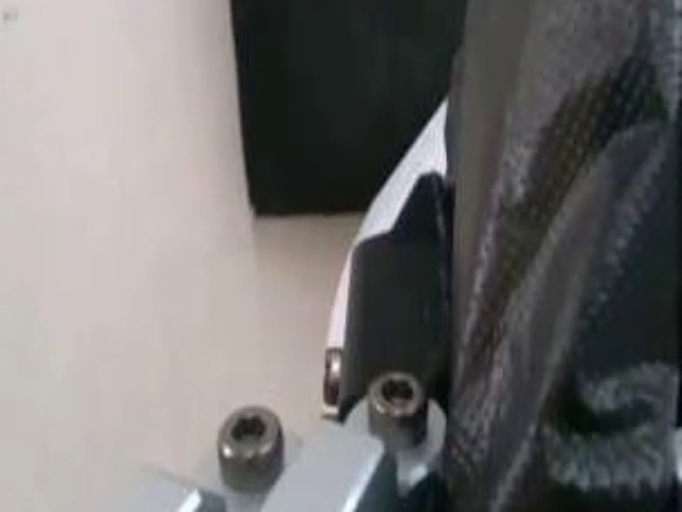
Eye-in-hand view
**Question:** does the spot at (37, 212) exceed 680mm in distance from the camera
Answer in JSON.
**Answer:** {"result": false}

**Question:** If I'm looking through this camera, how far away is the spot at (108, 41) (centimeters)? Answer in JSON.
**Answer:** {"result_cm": 37.3}

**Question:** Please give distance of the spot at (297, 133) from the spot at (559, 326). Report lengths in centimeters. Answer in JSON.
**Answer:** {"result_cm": 31.1}

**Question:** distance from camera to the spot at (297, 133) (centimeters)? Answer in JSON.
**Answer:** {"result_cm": 37.9}

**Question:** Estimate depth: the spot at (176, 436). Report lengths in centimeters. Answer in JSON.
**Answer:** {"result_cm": 44.6}

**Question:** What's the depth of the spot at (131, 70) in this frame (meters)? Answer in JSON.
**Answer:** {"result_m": 0.379}

